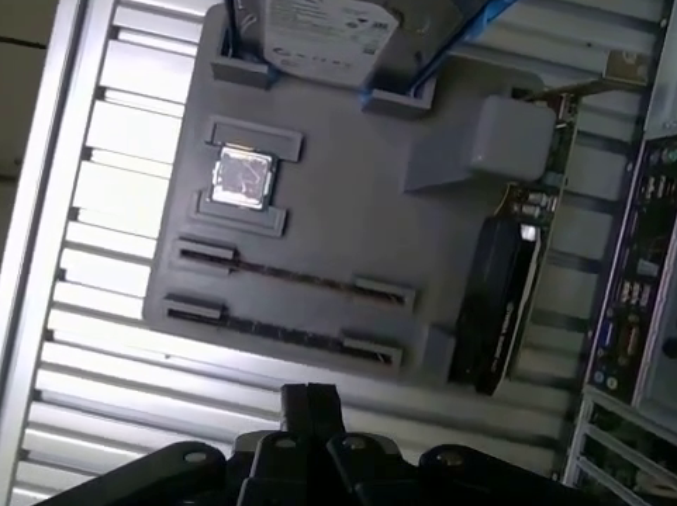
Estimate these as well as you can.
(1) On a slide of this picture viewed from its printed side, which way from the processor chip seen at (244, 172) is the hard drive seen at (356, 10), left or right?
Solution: Right.
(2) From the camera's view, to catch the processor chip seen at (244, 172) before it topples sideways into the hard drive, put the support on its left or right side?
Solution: Right.
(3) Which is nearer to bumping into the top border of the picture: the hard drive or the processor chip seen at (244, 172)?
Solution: The hard drive.
